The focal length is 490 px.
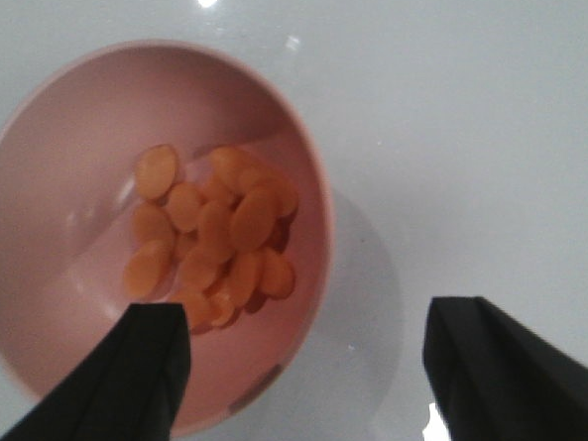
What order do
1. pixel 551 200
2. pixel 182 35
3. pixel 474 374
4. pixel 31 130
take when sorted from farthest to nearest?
1. pixel 182 35
2. pixel 551 200
3. pixel 31 130
4. pixel 474 374

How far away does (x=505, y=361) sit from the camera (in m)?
0.090

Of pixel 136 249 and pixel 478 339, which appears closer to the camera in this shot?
pixel 478 339

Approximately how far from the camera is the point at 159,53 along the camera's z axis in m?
0.192

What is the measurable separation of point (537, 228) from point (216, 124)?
0.146 m

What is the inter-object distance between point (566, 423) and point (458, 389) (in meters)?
0.022

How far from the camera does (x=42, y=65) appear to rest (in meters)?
0.249

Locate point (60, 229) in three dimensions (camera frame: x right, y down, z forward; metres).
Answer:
(-0.102, 0.004, 0.215)

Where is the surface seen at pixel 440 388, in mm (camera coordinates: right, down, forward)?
(30, 35, 103)

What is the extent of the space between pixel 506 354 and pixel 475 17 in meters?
0.178

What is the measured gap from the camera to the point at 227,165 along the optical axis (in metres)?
0.213

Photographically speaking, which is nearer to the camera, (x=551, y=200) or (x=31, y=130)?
(x=31, y=130)

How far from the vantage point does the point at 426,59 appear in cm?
22.1

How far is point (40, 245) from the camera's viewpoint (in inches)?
8.23

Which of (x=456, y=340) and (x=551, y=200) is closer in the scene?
(x=456, y=340)

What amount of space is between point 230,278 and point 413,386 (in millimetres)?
92

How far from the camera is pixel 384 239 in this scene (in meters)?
0.219

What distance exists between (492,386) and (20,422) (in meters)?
0.075

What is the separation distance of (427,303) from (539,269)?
49mm

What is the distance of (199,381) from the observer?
18.2 cm

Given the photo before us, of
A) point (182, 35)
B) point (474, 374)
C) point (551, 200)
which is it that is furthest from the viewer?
point (182, 35)

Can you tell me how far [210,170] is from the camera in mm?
222

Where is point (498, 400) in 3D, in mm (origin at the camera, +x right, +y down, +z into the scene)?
(33, 29, 81)
